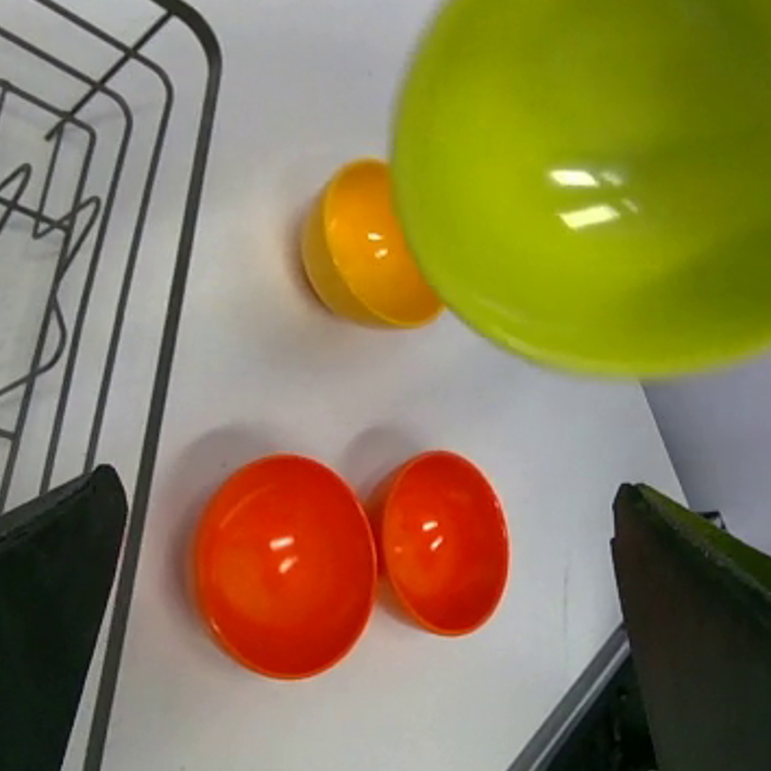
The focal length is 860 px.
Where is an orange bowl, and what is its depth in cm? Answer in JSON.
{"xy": [284, 541], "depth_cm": 47.3}
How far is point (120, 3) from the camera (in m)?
0.501
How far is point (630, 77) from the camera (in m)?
0.184
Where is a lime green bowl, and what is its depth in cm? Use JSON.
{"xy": [695, 53], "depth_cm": 17.8}
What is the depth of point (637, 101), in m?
0.189
